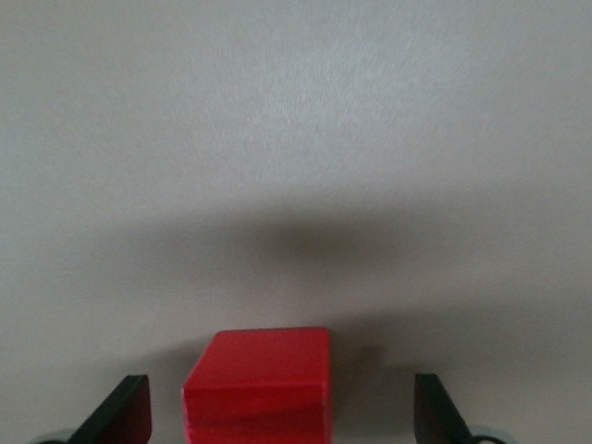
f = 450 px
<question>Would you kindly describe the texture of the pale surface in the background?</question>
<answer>It has a fine, slightly grainy texture with a soft sheen.</answer>
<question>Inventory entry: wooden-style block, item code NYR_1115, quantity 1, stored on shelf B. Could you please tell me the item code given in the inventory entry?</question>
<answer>NYR_1115</answer>
<question>Depth of the surface at x=407, y=93 from the viewer?</question>
<answer>about 17.9 centimeters</answer>
<question>Tell me how far into the scene the block located at x=259, y=407 sits, measured from the camera.</question>
<answer>about 14.6 centimeters</answer>
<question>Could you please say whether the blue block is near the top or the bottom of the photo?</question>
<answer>The block is red, not blue, and it's near the bottom.</answer>
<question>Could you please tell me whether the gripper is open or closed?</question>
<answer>The gripper is open, with its two fingers spread apart.</answer>
<question>From the viewpoint of this shot, is the surface at x=327, y=175 under 40 centimeters away? (yes/no)</question>
<answer>yes</answer>
